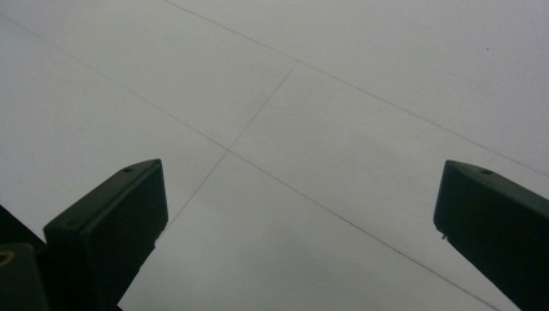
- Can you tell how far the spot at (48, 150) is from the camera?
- ~19.7 cm
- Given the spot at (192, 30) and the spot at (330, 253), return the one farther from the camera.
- the spot at (192, 30)
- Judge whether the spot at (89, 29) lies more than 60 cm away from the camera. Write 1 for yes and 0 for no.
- 0
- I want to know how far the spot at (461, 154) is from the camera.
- ~18.7 cm
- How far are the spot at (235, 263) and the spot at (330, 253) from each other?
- ~5.6 cm
